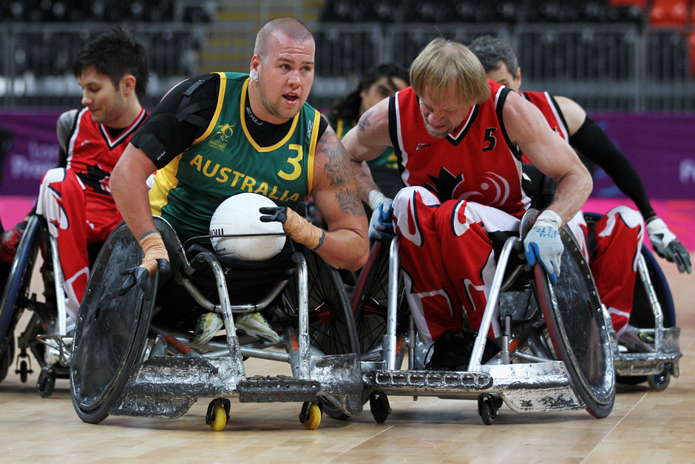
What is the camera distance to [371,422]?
311 inches

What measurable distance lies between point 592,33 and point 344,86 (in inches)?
142

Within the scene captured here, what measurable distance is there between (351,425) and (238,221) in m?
0.94

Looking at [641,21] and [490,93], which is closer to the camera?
[490,93]

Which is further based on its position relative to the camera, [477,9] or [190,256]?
[477,9]

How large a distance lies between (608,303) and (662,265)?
44.5 feet

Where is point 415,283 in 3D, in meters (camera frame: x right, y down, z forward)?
(0.27, 0.20, 8.14)

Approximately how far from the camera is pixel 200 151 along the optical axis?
7809 mm

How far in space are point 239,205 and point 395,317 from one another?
77cm

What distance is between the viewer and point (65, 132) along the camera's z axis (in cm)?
1053

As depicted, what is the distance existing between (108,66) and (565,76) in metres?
18.6

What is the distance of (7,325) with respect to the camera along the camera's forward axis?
928 centimetres

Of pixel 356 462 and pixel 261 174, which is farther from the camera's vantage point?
pixel 261 174

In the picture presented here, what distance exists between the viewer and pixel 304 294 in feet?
24.3

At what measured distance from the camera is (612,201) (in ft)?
83.3

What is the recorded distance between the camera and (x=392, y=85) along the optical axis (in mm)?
13219

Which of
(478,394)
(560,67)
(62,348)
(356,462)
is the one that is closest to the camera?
(356,462)

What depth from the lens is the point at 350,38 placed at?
2892 cm

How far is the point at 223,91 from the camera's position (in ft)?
25.8

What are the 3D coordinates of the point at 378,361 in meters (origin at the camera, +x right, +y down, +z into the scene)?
(0.13, 0.55, 8.57)

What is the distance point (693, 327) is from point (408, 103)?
657 centimetres

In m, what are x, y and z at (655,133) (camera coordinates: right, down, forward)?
(3.83, -1.22, 25.25)

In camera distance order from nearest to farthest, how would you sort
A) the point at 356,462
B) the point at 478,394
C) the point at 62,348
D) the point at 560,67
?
the point at 356,462, the point at 478,394, the point at 62,348, the point at 560,67
